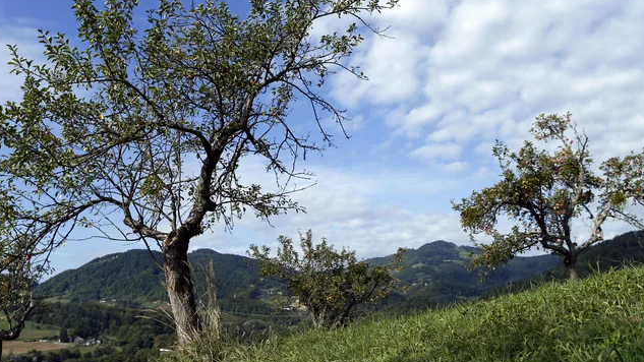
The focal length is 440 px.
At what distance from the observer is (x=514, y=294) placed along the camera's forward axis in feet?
25.3

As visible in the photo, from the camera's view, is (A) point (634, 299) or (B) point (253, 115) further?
(B) point (253, 115)

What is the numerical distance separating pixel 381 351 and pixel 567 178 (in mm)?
18238

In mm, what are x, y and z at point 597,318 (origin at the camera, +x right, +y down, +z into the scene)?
(2895, 1444, 4656)

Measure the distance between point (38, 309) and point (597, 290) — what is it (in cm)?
2606

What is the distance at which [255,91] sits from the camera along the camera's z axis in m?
10.7

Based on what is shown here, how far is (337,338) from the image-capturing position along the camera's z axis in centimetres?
761

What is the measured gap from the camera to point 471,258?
20959 millimetres

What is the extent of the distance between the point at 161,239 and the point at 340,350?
6511mm

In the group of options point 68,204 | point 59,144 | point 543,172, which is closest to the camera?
point 59,144

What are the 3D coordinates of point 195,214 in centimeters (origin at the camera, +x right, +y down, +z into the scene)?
(-312, 81, 1105)

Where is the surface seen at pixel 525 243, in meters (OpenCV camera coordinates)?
(9.37, 2.87, 20.40)

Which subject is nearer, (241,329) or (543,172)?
(241,329)

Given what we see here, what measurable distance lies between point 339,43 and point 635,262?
7790 mm

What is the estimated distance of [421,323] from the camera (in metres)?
6.80

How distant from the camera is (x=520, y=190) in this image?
1954cm

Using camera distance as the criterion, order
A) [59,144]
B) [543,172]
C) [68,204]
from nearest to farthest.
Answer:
1. [59,144]
2. [68,204]
3. [543,172]

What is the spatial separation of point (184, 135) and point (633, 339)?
1116 centimetres

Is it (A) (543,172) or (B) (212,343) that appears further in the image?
(A) (543,172)

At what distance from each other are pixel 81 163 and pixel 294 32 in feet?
18.3

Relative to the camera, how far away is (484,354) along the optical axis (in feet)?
14.5

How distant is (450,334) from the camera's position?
561 centimetres

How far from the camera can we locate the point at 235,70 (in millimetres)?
10423
